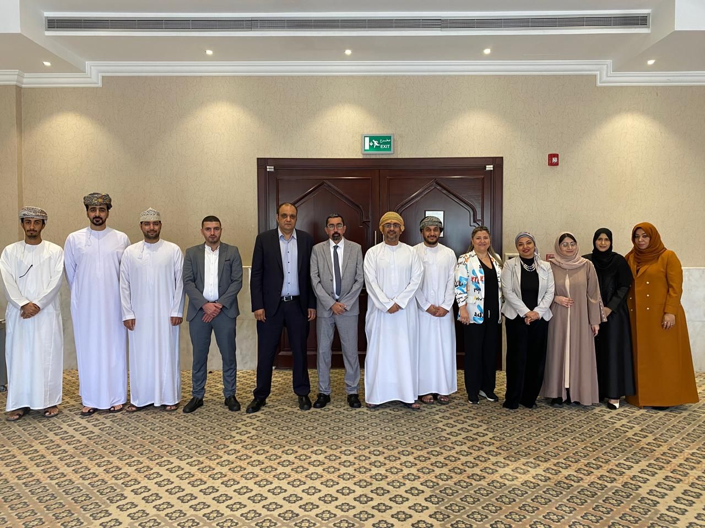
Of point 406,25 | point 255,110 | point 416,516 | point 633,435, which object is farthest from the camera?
point 255,110

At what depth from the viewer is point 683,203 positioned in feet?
19.0

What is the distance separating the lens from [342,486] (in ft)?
10.2

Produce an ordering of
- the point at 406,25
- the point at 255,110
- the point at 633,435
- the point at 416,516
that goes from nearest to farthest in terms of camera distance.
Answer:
the point at 416,516, the point at 633,435, the point at 406,25, the point at 255,110

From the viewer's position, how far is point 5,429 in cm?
411

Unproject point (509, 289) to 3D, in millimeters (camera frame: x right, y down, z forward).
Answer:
(1381, 225, 4527)

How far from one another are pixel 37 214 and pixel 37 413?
68.3 inches

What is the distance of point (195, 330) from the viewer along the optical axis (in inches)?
177

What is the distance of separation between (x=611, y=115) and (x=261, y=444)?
508 centimetres

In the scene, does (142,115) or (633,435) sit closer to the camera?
(633,435)

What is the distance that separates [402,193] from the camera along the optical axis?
587 centimetres

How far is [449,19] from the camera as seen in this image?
16.1 ft

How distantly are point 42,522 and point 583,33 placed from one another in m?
5.69

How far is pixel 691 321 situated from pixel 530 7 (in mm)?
3844

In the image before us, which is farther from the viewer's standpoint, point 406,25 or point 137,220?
point 137,220

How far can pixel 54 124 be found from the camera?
5.80 m

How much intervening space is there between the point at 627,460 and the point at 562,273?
164 centimetres

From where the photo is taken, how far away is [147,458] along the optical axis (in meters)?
3.52

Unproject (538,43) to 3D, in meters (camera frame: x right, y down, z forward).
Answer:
(1.87, -2.22, 5.18)

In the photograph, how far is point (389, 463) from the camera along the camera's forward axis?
3.41m

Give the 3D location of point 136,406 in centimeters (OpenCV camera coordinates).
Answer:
(-190, 125, 452)

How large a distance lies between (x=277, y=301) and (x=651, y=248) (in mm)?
3319

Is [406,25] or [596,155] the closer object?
[406,25]
